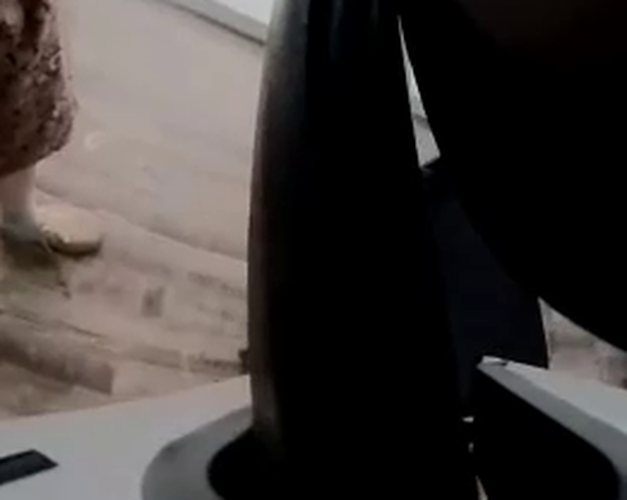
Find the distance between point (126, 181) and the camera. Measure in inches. 37.8 inches
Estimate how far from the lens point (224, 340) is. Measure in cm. 94.3 centimeters
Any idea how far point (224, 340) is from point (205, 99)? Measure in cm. 72.3 centimeters
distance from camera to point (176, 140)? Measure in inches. 41.3 inches
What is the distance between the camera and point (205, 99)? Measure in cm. 112.2 centimeters
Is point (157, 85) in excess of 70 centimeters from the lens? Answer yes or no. Yes
